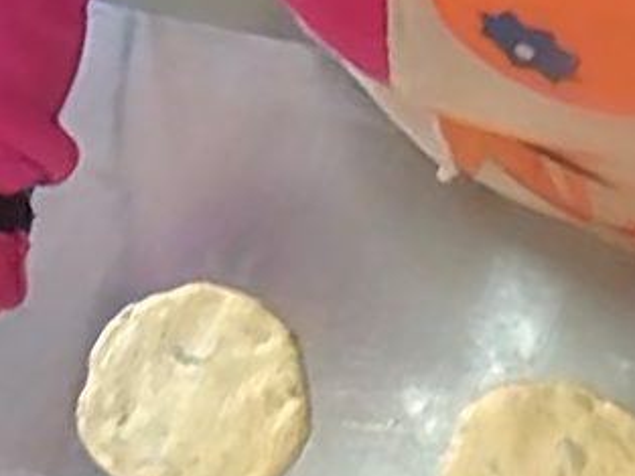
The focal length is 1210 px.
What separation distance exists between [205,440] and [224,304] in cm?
6.2

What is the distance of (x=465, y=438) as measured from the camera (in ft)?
1.734

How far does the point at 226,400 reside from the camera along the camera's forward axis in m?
0.543

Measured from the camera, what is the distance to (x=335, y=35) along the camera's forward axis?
0.303 meters

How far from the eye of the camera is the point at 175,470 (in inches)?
21.04

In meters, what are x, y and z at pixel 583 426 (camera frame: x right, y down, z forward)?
(0.117, 0.083, 0.523)

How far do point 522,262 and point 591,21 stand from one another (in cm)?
31.5

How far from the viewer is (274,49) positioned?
614 millimetres

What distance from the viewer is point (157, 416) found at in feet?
1.782

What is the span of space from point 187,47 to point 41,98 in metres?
0.211

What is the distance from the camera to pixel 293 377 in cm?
54.4

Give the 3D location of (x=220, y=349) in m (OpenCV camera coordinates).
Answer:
(-0.043, 0.050, 0.550)

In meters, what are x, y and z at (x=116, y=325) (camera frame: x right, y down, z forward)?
(-0.090, 0.040, 0.557)

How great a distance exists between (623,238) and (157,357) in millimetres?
229

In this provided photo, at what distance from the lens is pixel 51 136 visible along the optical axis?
16.40 inches

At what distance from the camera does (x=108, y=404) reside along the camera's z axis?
21.60 inches
